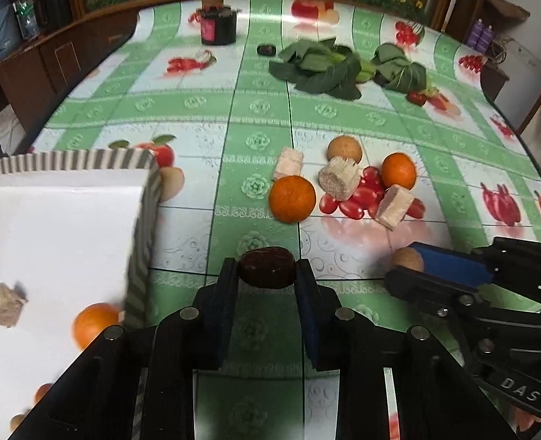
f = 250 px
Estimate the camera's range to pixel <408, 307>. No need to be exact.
0.15 metres
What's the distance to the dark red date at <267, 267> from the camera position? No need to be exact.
0.11 metres
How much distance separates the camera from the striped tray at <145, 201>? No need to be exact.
0.13 metres
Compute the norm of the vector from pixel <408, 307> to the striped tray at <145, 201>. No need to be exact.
0.18 metres
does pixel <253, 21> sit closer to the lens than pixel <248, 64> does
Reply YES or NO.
NO
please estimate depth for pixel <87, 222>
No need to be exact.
0.15 metres
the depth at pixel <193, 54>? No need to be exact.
0.30 metres
